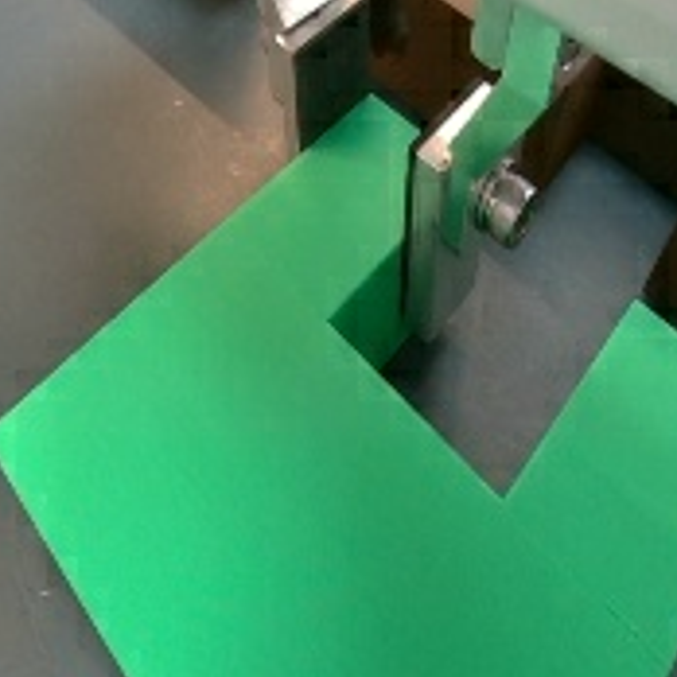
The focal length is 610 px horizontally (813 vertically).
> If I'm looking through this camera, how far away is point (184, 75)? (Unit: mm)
195 mm from the camera.
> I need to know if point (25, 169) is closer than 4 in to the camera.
no
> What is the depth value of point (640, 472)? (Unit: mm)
It's roughly 108 mm from the lens.
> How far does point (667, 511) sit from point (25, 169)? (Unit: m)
Estimated: 0.174 m.
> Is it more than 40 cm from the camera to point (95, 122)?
no
